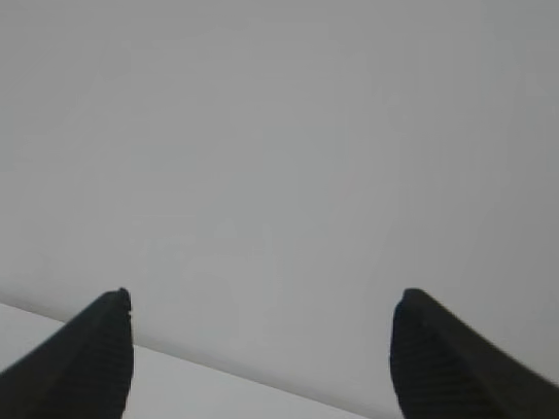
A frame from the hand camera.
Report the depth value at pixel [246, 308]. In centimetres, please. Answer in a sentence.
From the lens, pixel [246, 308] is about 55 cm away.

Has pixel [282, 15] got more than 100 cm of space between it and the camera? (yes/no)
No

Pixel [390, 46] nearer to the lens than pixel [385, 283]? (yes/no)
Yes

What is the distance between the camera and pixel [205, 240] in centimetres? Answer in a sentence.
Looking through the camera, pixel [205, 240] is about 53 cm away.

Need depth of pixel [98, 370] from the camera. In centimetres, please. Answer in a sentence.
From the viewpoint of this photo, pixel [98, 370] is 9 cm away.

